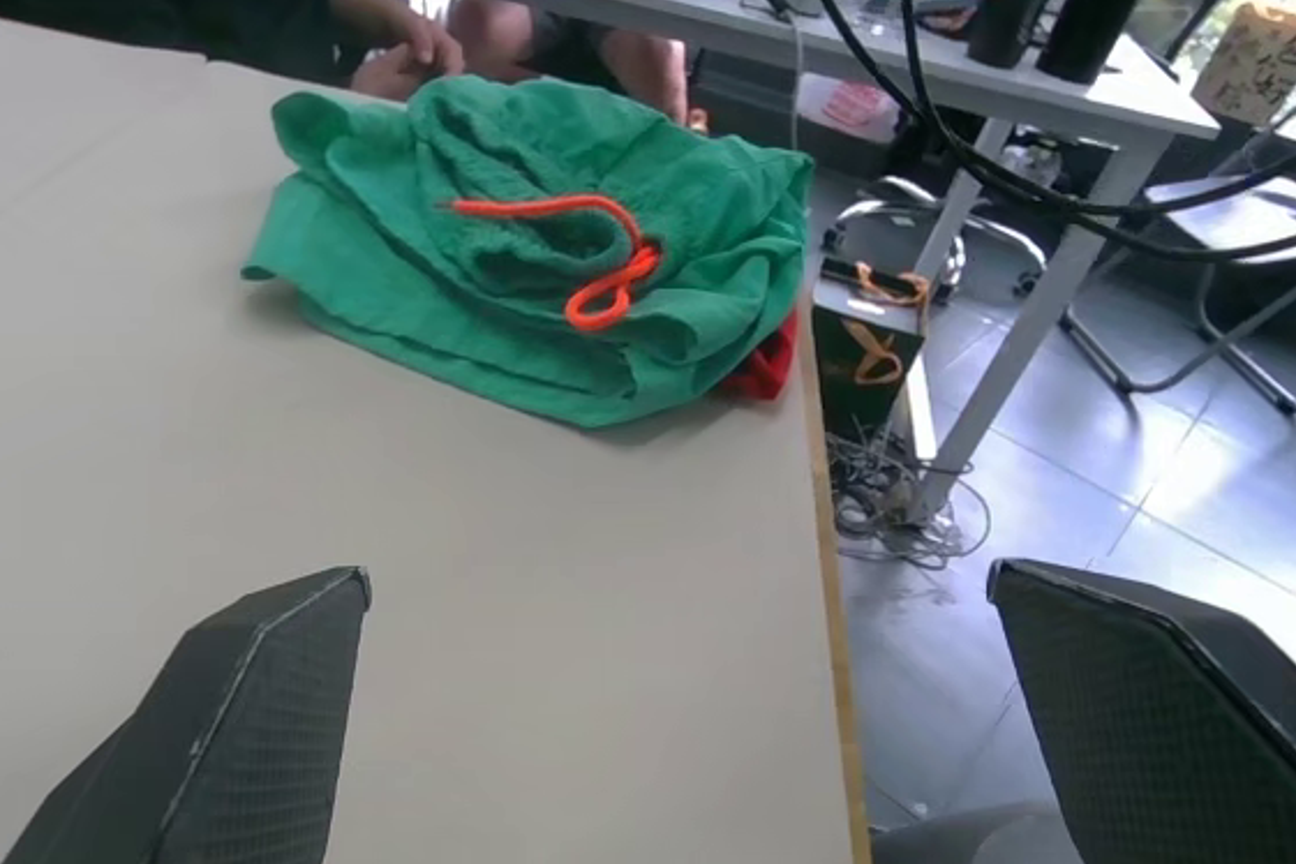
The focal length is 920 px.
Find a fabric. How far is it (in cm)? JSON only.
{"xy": [428, 287], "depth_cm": 39.8}
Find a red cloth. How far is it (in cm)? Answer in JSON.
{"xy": [756, 380], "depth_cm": 38.8}
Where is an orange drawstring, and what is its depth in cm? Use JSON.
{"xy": [643, 259], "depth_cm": 38.7}
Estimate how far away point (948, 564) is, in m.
1.200
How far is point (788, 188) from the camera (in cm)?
44.2
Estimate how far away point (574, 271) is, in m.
0.383
